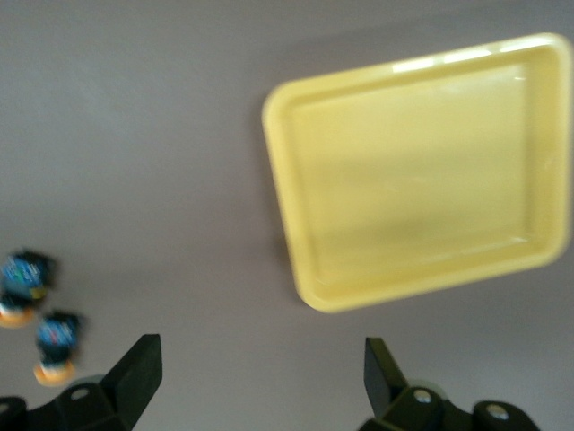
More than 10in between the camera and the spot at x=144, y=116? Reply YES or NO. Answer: YES
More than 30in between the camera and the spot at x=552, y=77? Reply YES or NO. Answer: NO
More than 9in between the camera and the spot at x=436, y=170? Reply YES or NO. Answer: YES
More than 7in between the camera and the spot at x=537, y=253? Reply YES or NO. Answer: YES
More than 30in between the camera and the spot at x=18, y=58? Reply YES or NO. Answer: NO
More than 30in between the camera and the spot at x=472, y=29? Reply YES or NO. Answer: NO
